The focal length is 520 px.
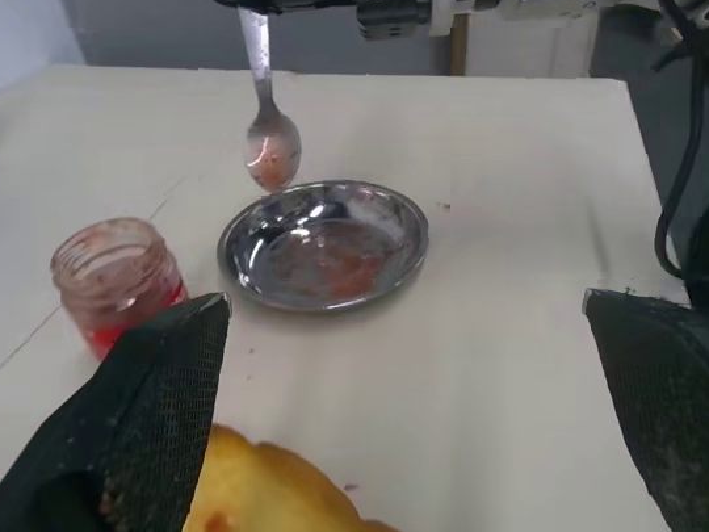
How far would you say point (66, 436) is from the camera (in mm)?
60

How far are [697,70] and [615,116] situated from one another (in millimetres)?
301

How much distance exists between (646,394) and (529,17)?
0.229 metres

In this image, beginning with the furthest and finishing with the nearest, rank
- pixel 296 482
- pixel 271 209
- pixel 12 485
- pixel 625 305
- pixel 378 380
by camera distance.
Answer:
pixel 271 209 → pixel 378 380 → pixel 296 482 → pixel 625 305 → pixel 12 485

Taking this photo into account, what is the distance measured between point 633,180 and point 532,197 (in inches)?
3.57

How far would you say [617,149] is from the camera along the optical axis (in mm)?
465

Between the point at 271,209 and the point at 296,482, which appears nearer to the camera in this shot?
the point at 296,482

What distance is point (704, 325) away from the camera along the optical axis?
0.070 meters

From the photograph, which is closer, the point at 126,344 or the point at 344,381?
the point at 126,344

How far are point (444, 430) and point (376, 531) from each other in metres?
0.074

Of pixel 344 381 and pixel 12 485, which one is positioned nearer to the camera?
pixel 12 485

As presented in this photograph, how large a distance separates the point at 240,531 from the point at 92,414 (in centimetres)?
17.1

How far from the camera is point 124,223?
28.3cm

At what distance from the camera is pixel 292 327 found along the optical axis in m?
0.328

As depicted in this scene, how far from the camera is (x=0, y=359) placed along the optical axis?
322mm

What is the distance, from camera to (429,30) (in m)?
0.244

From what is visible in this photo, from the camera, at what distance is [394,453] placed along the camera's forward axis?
0.257 metres

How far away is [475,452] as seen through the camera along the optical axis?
254 mm

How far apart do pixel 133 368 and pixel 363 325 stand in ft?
0.850

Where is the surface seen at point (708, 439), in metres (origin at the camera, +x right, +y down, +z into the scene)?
(0.045, 0.022, 0.064)

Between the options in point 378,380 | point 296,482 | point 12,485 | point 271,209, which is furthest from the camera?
point 271,209

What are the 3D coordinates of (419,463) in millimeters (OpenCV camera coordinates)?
(32, 96, 252)

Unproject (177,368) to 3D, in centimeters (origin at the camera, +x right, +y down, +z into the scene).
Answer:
(-2.6, 1.5, 7.6)
